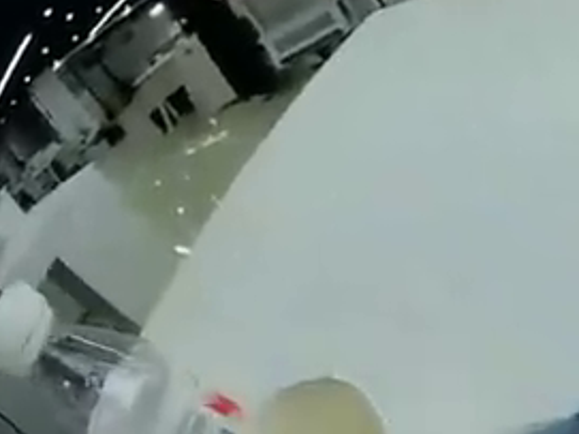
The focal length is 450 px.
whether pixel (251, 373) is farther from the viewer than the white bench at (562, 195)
yes

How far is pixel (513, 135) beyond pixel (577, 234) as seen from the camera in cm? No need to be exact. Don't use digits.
ten centimetres

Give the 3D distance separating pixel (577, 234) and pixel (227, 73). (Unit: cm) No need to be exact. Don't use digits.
three hundred sixty-one centimetres

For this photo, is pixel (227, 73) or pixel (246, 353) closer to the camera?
pixel (246, 353)

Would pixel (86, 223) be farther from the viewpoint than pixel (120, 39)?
no

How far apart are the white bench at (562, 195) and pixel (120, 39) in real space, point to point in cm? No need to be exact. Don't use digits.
six hundred seventeen centimetres

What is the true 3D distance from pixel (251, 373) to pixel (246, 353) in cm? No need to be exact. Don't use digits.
two centimetres

